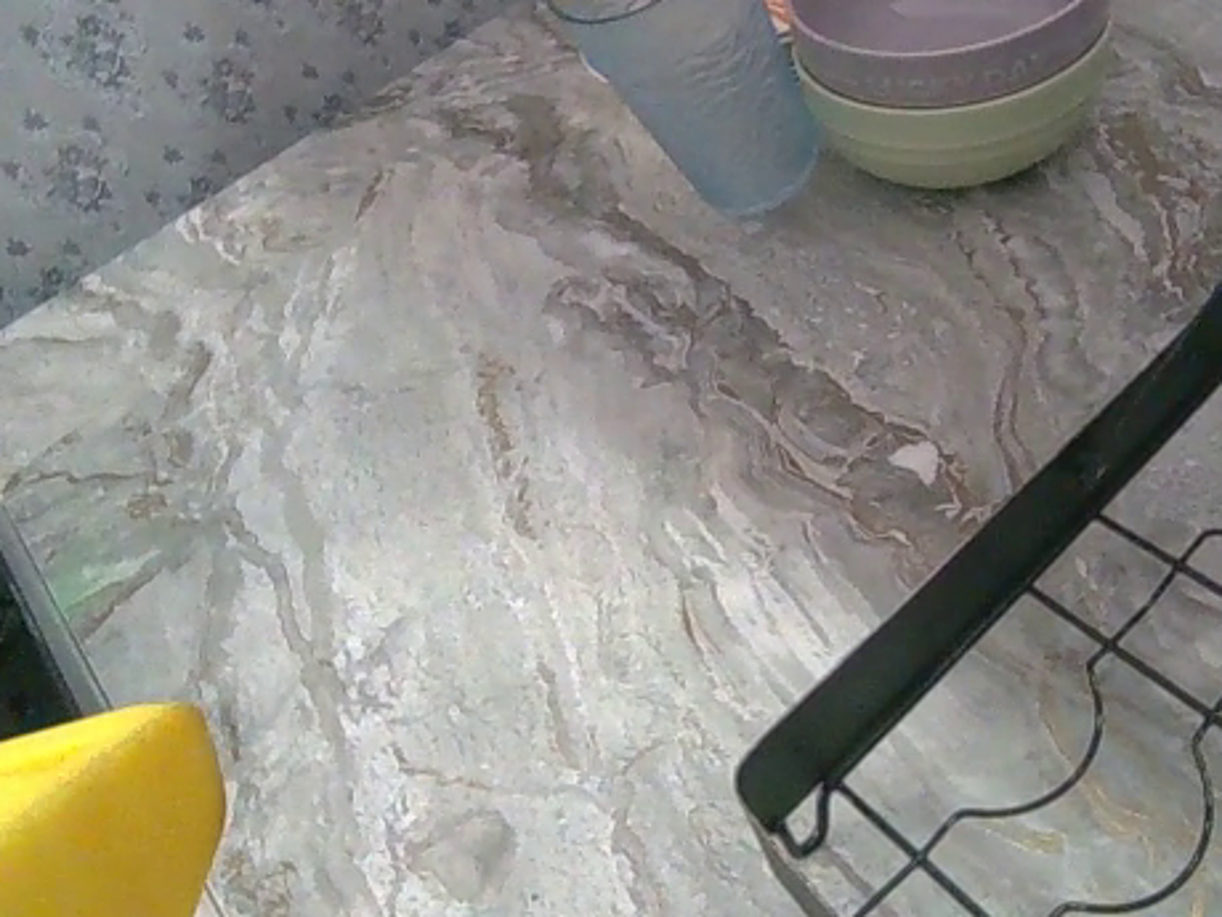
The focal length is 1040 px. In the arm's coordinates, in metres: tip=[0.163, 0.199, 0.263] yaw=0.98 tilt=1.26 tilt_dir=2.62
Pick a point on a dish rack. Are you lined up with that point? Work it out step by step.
Dish rack: at (994, 801)
Going straight down, the gripper lands: below the picture
Offset right in the picture ≈ 0.031 m
Offset up in the picture ≈ 0.094 m
Picture right, in the arm's axes = (cos(yaw), sin(yaw)) = (cos(0.98), sin(0.98)) = (0.557, 0.830)
Picture up, in the arm's axes = (-sin(yaw), cos(yaw)) = (-0.830, 0.557)
Move = offset right × picture right + offset up × picture up = 0.031 × (0.557, 0.830) + 0.094 × (-0.830, 0.557) = (-0.061, 0.078) m
New position = tip + move = (0.163, 0.199) + (-0.061, 0.078) = (0.102, 0.277) m
Distance to move = √((-0.061)² + 0.078²) = 0.099 m
Lined up (within 0.02 m)? 0.099 ≥ 0.02, so no
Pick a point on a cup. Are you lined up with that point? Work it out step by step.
Cup: at (676, 30)
Going straight down, the gripper lands: below the picture
Offset right in the picture ≈ -0.040 m
Offset up in the picture ≈ 0.357 m
Picture right, in the arm's axes = (cos(yaw), sin(yaw)) = (cos(0.98), sin(0.98)) = (0.557, 0.830)
Picture up, in the arm's axes = (-sin(yaw), cos(yaw)) = (-0.830, 0.557)
Move = offset right × picture right + offset up × picture up = -0.040 × (0.557, 0.830) + 0.357 × (-0.830, 0.557) = (-0.319, 0.166) m
New position = tip + move = (0.163, 0.199) + (-0.319, 0.166) = (-0.156, 0.365) m
Distance to move = √((-0.319)² + 0.166²) = 0.360 m
Lined up (within 0.02 m)? 0.360 ≥ 0.02, so no
